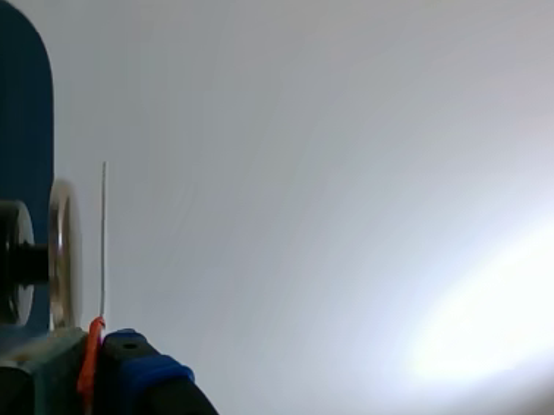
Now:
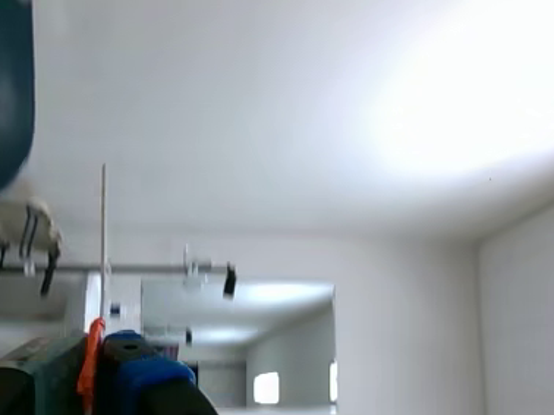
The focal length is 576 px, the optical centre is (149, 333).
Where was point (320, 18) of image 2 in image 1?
[297, 276]
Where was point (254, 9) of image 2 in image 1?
[240, 269]
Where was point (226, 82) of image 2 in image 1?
[218, 326]
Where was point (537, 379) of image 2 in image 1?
out of view
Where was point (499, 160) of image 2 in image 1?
[478, 392]
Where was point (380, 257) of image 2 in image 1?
out of view
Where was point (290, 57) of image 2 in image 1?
[275, 306]
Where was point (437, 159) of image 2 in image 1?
[420, 391]
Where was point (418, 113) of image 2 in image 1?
[395, 352]
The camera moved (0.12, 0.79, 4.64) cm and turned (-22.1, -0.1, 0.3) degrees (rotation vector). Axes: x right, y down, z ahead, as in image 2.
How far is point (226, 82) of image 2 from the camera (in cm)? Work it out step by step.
In image 1: (218, 326)
Lens distortion: small
With the camera's turn undone = (218, 326) rotated by (22.1, 0.1, -0.3) degrees = (224, 90)
Shift in y = 90 - 82 = 8 px, too small to triangulate
Depth by eye ≈ 146.9 cm
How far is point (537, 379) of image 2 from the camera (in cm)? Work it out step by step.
In image 1: out of view, so can't triangulate
Depth by eye ≈ 215.7 cm
